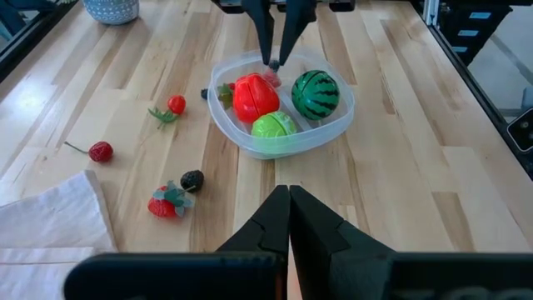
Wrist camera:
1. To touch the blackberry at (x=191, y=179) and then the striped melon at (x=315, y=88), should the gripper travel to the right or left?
Right
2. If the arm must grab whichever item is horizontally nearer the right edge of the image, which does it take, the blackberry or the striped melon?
The striped melon
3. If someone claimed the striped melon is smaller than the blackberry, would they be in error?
Yes
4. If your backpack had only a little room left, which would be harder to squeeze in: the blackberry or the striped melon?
The striped melon
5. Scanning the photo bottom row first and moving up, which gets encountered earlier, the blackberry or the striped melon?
The blackberry
